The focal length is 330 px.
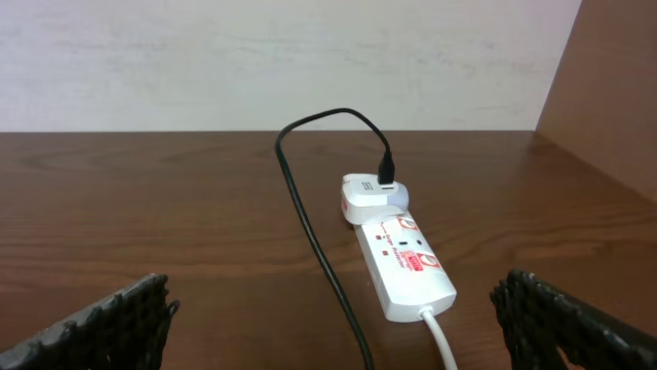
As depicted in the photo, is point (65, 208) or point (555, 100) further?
point (555, 100)

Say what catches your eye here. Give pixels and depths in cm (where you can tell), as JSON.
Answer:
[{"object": "white adapter", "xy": [368, 195], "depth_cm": 34.3}, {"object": "black cable", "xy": [305, 218]}]

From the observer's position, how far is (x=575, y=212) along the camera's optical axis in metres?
0.43

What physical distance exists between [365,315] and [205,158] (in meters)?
0.35

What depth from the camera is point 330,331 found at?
26.4 cm

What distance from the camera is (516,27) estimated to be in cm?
58.5

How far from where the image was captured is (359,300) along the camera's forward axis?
0.957ft

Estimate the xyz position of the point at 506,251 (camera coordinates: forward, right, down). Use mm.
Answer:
(363, 199, 74)

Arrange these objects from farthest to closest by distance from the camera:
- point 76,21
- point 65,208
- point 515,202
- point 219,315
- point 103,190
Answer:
point 76,21 → point 515,202 → point 103,190 → point 65,208 → point 219,315

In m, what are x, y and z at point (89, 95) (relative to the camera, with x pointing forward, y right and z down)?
(0.533, -0.381, -0.143)

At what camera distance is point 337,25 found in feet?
1.77

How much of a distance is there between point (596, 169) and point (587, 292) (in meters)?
0.34

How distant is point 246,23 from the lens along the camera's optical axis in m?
0.52

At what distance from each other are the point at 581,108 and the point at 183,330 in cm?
70.6

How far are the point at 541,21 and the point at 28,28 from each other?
824 millimetres

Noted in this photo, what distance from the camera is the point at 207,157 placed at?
51.0cm

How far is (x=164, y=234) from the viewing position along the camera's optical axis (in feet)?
1.16

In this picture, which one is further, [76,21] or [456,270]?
[76,21]
